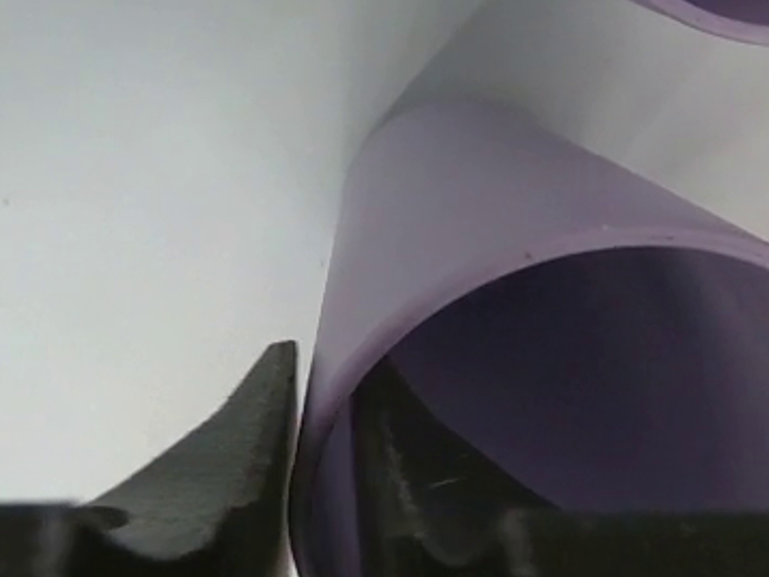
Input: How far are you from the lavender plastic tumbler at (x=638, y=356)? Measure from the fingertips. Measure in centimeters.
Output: ~6.7 cm
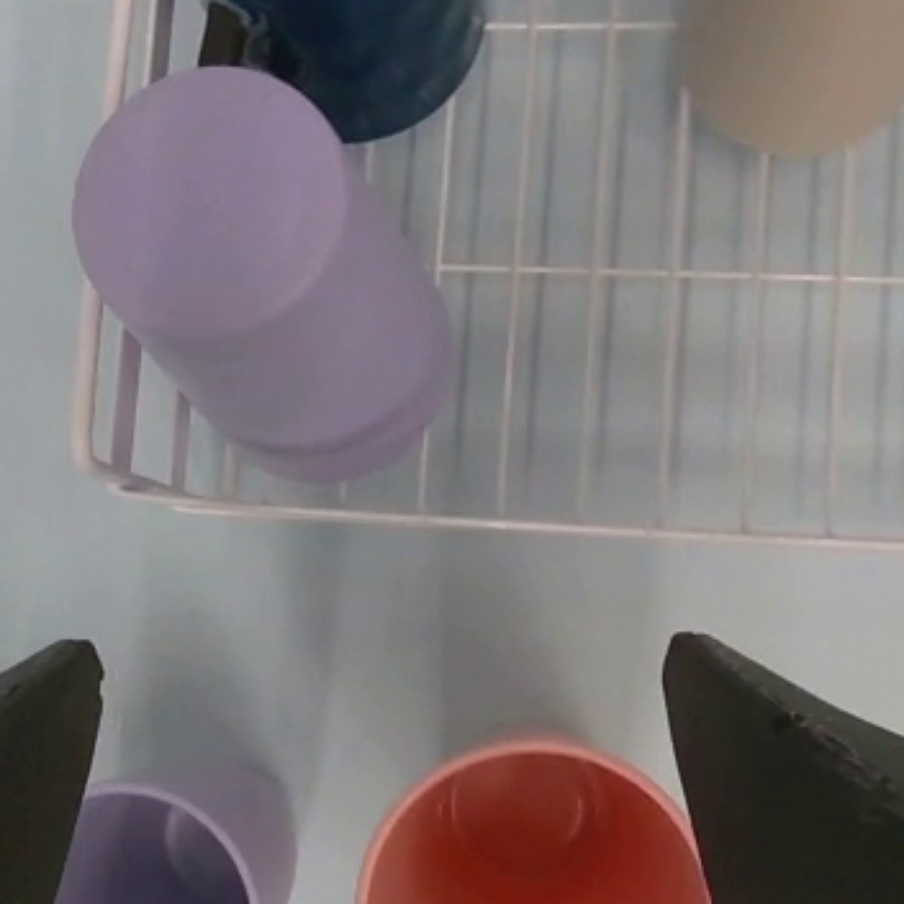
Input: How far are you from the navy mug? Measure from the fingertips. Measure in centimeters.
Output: ~20.4 cm
